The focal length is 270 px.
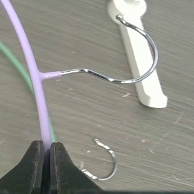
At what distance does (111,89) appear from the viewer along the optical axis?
1.352 ft

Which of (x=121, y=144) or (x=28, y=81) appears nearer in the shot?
(x=28, y=81)

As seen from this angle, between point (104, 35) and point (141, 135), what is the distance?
0.171 meters

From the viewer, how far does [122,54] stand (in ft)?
1.481

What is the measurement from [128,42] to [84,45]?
74 mm

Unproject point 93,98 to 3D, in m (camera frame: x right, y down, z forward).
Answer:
(-0.006, 0.003, 0.392)

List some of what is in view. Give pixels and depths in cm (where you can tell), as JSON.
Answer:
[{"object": "lavender hanger", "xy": [43, 106]}, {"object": "small metal hook", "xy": [155, 56], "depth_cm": 45.5}]

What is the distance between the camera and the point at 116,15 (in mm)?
471

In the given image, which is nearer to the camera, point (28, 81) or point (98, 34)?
point (28, 81)

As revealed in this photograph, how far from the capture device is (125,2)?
1.525ft

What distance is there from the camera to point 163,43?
0.501 metres

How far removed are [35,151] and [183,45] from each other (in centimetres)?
45.4

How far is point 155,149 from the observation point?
0.398 m

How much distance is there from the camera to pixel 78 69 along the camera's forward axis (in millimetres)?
399

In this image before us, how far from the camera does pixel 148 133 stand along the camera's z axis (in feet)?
1.330

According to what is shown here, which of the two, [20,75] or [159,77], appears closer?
[20,75]

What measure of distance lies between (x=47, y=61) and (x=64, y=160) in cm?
29.5

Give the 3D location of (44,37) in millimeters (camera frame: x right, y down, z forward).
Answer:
(-79, -89, 403)
